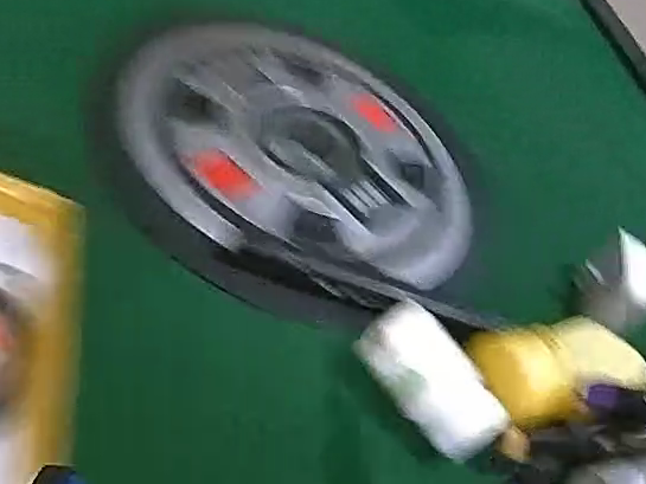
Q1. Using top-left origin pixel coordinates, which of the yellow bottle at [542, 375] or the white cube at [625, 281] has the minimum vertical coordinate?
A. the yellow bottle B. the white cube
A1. B. the white cube

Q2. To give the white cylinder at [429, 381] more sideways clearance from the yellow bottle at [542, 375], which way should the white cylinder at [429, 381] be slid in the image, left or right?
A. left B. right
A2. A. left

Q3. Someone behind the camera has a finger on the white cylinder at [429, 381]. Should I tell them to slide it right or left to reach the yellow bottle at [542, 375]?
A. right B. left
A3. A. right

